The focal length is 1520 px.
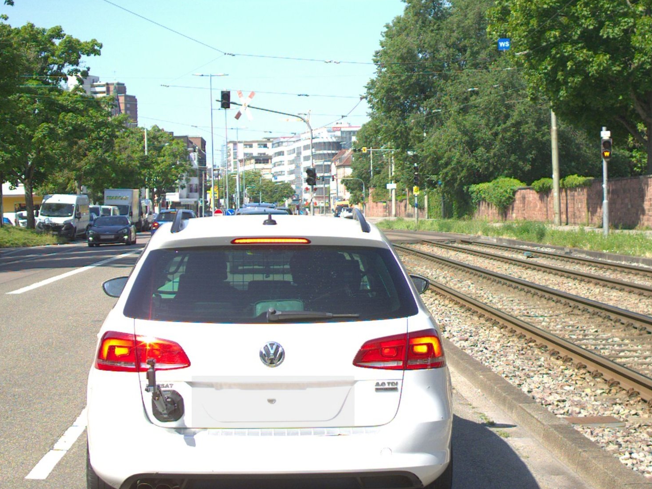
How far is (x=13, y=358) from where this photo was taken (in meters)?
14.8

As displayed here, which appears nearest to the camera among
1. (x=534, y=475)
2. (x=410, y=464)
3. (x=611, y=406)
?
(x=410, y=464)

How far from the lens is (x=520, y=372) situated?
13.1 meters

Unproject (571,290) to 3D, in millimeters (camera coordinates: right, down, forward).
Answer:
(4159, 779, 25677)

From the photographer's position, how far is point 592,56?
5383cm

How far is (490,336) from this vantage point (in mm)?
16477

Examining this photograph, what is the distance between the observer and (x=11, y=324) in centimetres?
1864

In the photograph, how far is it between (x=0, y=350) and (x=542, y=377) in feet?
19.1

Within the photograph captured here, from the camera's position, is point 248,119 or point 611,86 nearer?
point 611,86

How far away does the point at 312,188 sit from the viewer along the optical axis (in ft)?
213

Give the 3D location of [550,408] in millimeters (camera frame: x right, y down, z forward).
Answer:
(1588, 1150, 10712)

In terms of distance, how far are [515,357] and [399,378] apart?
8454 millimetres

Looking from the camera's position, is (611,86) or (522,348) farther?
(611,86)

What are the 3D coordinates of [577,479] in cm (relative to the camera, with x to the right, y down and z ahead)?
(139, 129, 840)

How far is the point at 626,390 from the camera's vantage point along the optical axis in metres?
12.2

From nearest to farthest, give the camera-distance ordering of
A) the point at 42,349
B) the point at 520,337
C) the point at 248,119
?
the point at 42,349 < the point at 520,337 < the point at 248,119

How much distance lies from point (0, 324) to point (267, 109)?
46.6m

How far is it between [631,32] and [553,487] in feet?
168

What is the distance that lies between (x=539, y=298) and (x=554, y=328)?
17.9 ft

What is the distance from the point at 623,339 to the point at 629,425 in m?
6.80

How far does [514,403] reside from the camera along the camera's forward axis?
36.1 feet

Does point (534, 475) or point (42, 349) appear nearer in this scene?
point (534, 475)

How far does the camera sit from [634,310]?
20402 mm
